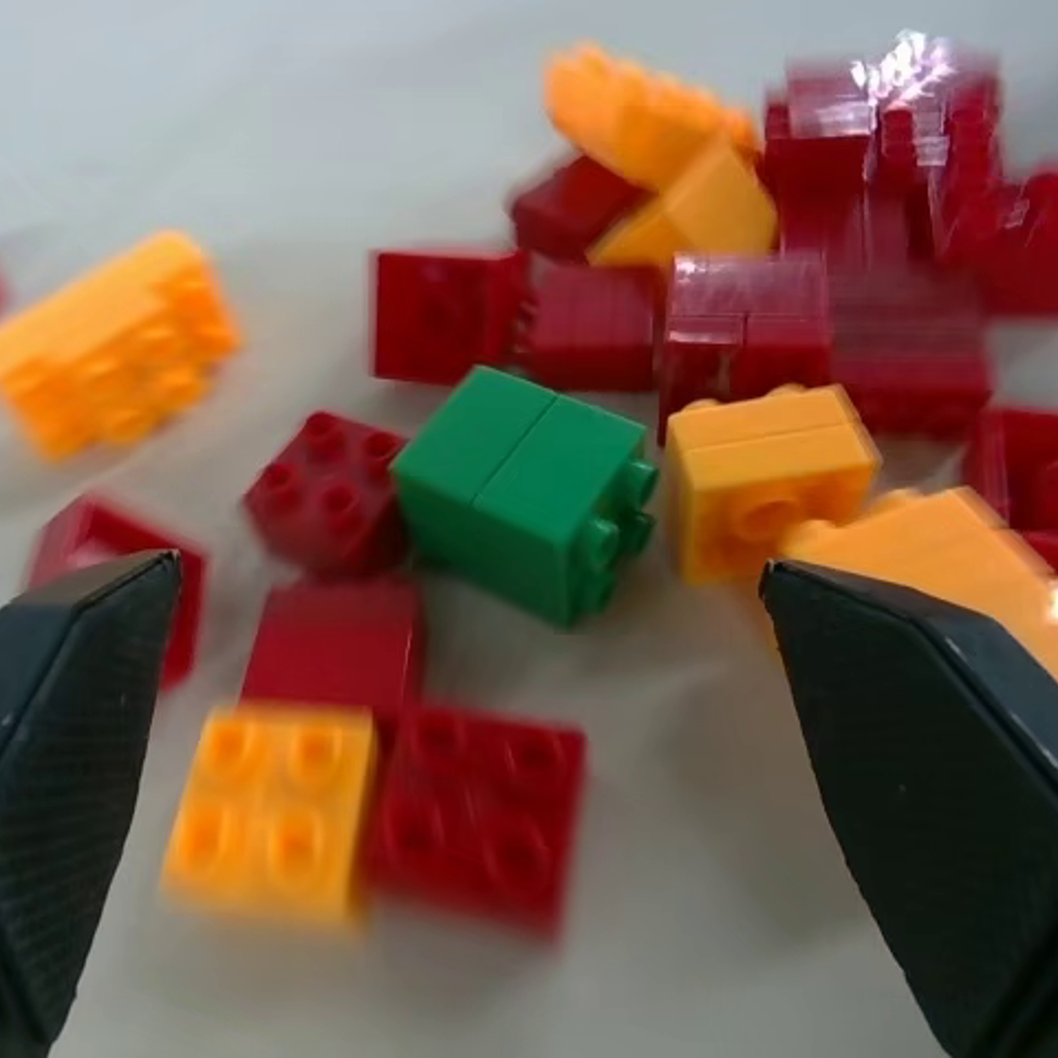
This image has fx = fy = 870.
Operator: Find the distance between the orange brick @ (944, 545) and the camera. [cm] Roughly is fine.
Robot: 13cm
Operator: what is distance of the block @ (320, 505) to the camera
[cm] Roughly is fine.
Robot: 17cm
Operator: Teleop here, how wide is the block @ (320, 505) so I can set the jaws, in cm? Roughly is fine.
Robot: 3cm
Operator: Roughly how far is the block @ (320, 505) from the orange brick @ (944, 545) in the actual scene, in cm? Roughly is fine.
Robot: 11cm
